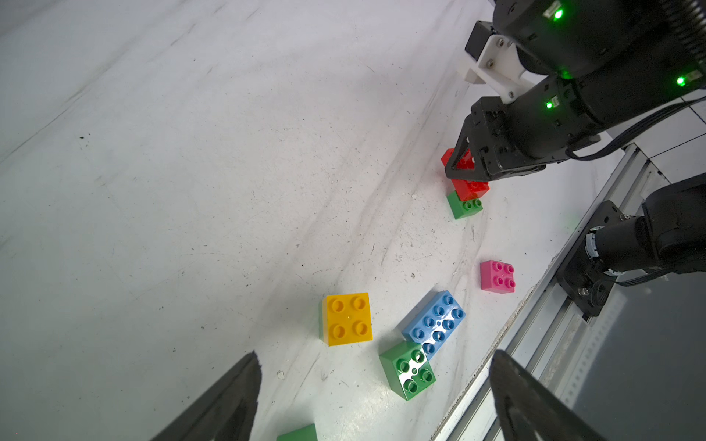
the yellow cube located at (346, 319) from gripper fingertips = 3.2 inches
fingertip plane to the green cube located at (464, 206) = 8.6 inches
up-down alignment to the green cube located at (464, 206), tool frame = 1.3 inches down
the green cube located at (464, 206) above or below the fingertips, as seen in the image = above
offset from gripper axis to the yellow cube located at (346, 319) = 0.5 inches to the left, then 1.9 inches down
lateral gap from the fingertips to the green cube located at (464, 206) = 4.8 inches to the right
